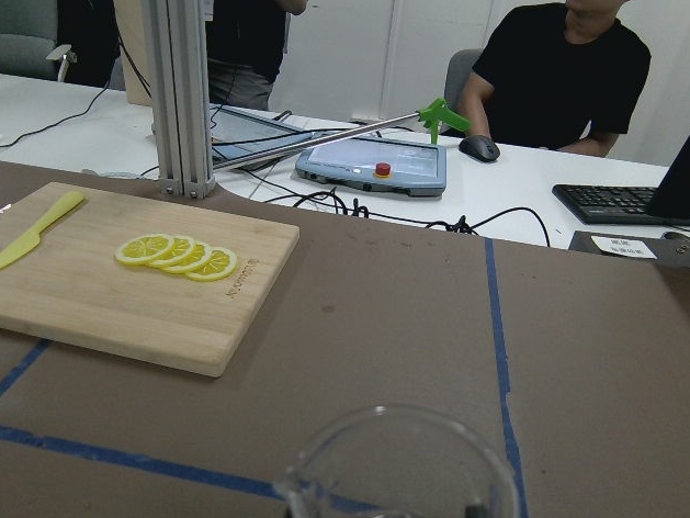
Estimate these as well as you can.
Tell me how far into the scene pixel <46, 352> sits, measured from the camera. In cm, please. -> Around 42.9 cm.
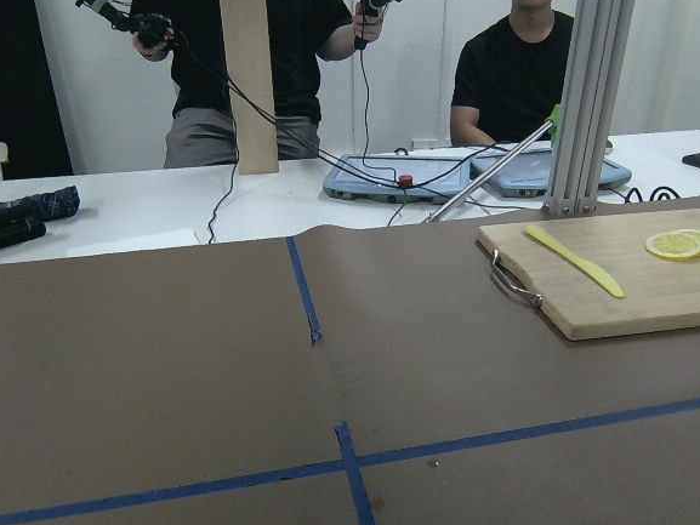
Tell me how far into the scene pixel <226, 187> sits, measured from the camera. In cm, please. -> Around 123.7 cm.
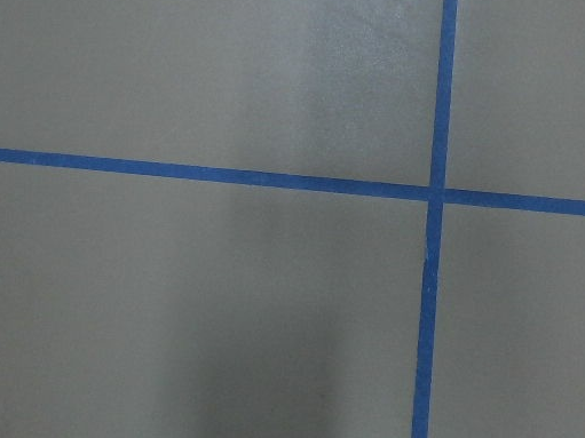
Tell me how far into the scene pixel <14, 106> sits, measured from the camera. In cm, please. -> Around 39.6 cm.
